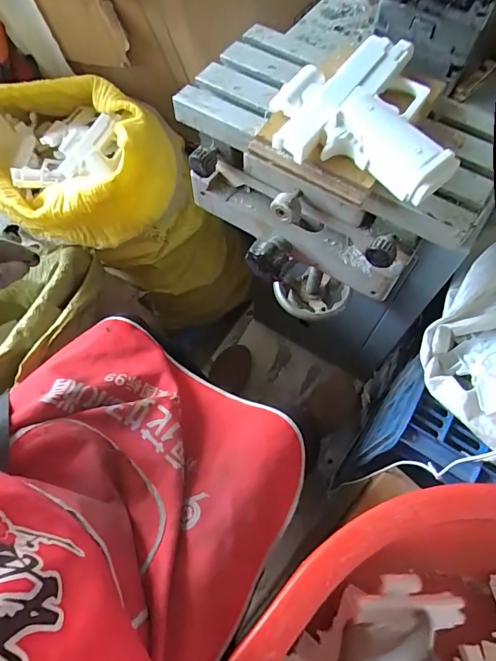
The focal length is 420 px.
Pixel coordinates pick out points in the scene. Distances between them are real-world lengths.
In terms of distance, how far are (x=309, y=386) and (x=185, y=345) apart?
351 mm

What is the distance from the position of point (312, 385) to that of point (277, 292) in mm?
473

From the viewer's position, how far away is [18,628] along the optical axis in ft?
0.616

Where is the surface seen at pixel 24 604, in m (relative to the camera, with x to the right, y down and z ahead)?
(-0.107, 0.131, 0.199)

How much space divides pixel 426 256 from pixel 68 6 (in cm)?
67.7

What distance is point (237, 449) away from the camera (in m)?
0.508

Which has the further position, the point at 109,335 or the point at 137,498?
the point at 109,335

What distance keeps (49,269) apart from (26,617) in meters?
0.593

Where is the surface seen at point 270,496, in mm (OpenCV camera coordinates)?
(26, 189, 474)

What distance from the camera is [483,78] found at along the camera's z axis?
42.0 centimetres

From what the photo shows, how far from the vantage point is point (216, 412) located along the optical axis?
0.561 m

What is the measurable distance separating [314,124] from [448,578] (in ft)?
2.007

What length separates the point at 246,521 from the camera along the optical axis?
1.495 ft

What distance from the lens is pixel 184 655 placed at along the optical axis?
375 mm

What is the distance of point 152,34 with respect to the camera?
0.698 meters

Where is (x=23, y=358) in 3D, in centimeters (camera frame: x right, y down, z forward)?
(-32.9, 4.0, 61.0)

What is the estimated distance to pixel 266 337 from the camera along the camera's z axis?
3.483ft

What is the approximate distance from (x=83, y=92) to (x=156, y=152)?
223 millimetres

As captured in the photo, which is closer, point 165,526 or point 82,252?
point 165,526

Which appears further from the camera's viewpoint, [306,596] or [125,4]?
[125,4]

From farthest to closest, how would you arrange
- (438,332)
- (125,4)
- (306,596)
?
(125,4)
(438,332)
(306,596)

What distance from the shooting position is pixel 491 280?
48.7cm

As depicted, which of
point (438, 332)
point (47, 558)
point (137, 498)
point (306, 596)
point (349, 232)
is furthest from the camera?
point (438, 332)
